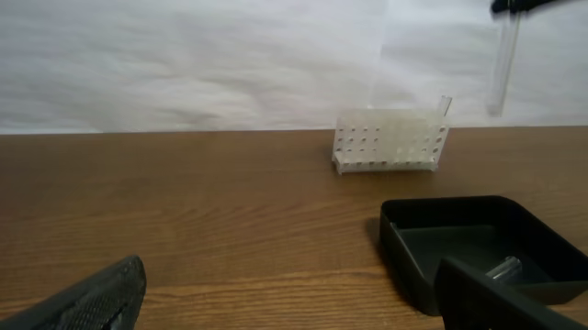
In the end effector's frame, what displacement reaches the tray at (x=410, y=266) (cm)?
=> right by 11.1 centimetres; down by 14.4 centimetres; forward by 15.3 centimetres
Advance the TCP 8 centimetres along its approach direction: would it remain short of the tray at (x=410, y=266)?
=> yes
